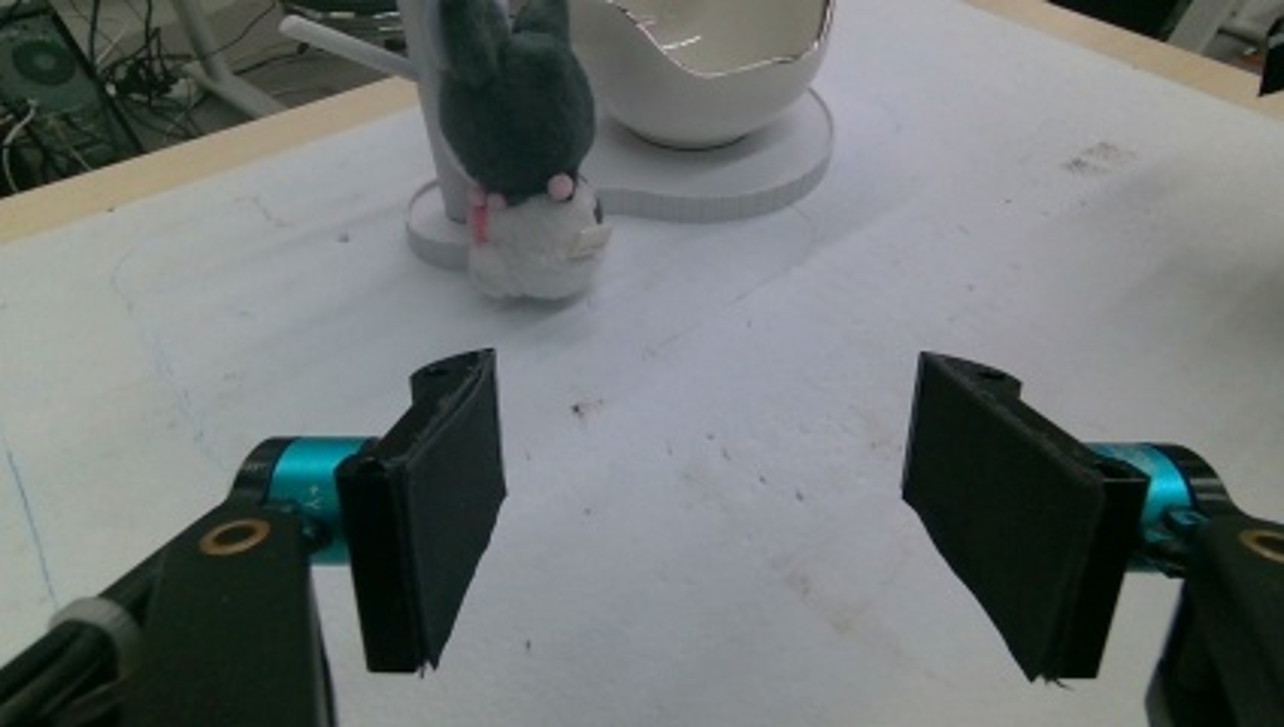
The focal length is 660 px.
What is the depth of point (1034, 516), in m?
0.078
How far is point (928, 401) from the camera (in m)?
0.107
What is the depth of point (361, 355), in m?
0.267
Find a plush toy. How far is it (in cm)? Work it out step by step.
Pixel: (519, 122)
Endpoints: (454, 156), (592, 137)
Size in pixels = √((592 - 454)² + (156 - 137)²) = 139 px
Real size ≈ 5.2 cm
Distance = focal length × real size / size in pixels = 660 × 5.2 / 139 = 24.7 cm
